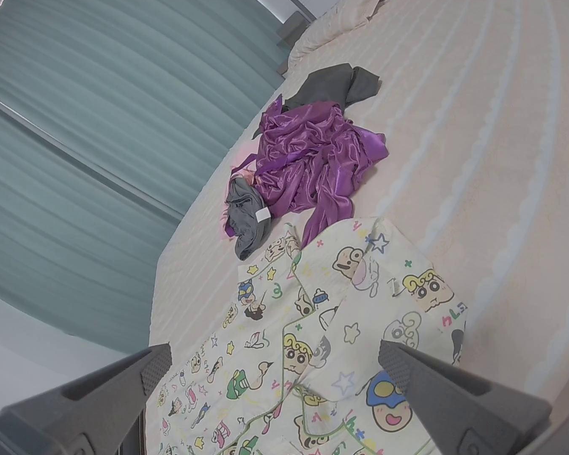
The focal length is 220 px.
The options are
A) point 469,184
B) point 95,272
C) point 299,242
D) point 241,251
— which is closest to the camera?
point 469,184

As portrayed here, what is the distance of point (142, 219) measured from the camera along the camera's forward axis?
4.845ft

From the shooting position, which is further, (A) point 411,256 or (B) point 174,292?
(B) point 174,292

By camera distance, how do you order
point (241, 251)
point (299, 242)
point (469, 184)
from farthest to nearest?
point (241, 251) → point (299, 242) → point (469, 184)

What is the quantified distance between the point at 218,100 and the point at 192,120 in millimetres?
240

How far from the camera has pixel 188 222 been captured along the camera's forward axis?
3.617ft

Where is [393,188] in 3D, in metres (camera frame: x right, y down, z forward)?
(0.143, -0.052, 0.270)

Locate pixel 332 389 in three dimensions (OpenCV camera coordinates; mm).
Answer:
(51, 163, 187)

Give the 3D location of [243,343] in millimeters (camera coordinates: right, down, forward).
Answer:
(-62, 178, 307)

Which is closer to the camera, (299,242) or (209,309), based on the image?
(299,242)

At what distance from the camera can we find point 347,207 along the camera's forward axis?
300mm

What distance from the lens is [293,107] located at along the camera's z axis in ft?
1.62

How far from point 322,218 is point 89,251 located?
6.250 ft

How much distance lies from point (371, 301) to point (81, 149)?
1815 millimetres

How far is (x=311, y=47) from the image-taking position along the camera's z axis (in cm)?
101.7

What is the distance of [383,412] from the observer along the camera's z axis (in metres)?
0.12

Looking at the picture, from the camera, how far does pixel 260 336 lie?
0.940 ft

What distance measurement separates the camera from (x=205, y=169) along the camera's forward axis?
1563 mm

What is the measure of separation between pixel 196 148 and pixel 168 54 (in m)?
0.72

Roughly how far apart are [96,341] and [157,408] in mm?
1995

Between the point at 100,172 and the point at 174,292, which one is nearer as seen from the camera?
the point at 174,292

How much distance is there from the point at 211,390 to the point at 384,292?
32.1 centimetres

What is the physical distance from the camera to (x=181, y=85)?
128.2 cm
